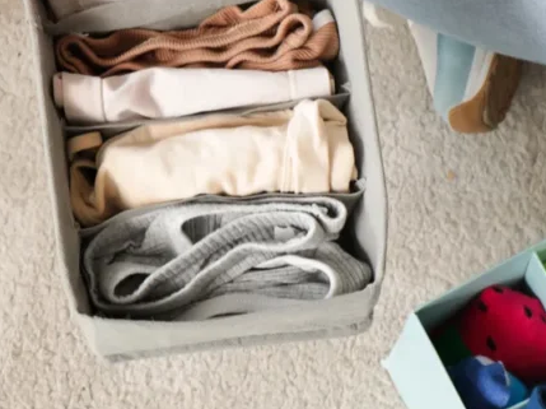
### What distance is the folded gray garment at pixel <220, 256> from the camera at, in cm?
~70.0 cm

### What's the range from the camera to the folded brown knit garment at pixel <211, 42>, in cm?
~72.4 cm

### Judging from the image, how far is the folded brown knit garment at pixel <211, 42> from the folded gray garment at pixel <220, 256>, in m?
~0.104 m

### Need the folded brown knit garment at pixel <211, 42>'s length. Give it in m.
~0.134 m

